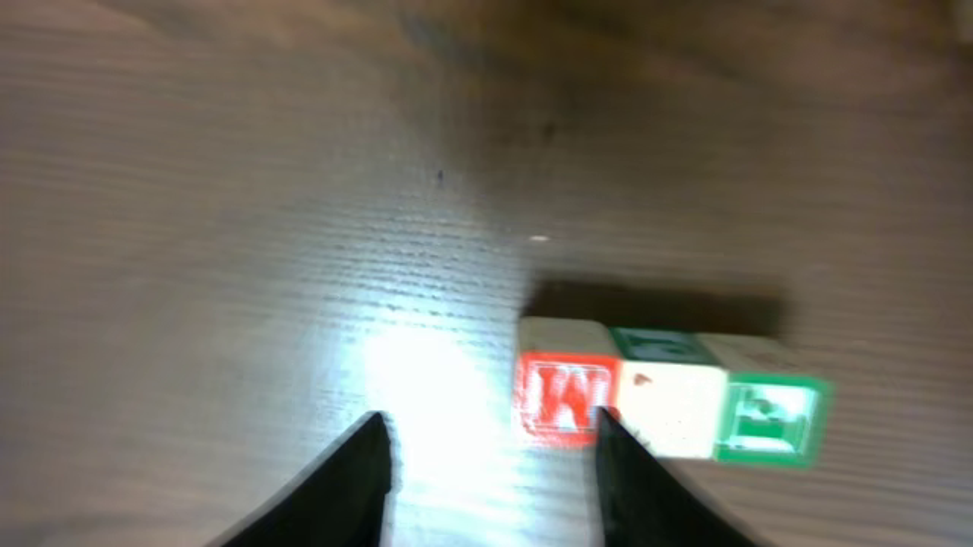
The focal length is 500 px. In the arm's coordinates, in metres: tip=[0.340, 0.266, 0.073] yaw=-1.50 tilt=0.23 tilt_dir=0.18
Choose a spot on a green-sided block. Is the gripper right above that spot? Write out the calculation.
Green-sided block: at (776, 407)
Spot straight below the gripper: (488, 323)
Offset right in the image ≈ 0.087 m
Offset up in the image ≈ -0.016 m
Image right, in the arm's axes = (cos(yaw), sin(yaw)) = (cos(-1.50), sin(-1.50)) = (0.071, -0.997)
Image up, in the arm's axes = (-sin(yaw), cos(yaw)) = (0.997, 0.071)
Move = offset right × image right + offset up × image up = 0.087 × (0.071, -0.997) + (-0.016) × (0.997, 0.071) = (-0.010, -0.088) m
Goal = tip + move = (0.340, 0.266) + (-0.010, -0.088) = (0.330, 0.178) m
Distance to move = √((-0.010)² + (-0.088)²) = 0.089 m
Lined up (within 0.02 m)? 0.089 ≥ 0.02, so no
